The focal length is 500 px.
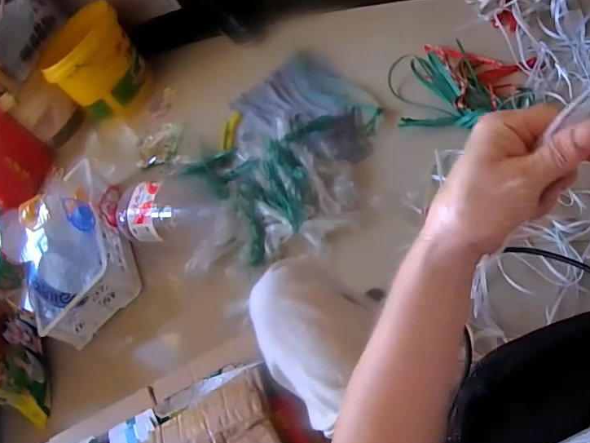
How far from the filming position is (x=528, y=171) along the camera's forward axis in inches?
9.98

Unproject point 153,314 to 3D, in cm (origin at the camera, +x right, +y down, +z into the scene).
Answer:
(-38.4, 23.2, 126.8)

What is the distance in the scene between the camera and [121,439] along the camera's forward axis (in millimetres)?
895

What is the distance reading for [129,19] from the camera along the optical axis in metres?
1.537

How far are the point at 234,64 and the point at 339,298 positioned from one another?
1143 mm

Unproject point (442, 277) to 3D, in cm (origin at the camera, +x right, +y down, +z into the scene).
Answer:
(8.5, 3.3, 28.3)

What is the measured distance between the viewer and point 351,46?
1.358 meters

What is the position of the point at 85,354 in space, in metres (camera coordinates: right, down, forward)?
(-0.629, 0.355, 1.318)

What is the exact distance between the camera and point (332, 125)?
1.223m

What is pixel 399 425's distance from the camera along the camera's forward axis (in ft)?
0.978

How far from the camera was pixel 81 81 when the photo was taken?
4.678 feet

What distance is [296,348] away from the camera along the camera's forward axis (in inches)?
19.89

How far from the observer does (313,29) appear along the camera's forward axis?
1.467 metres
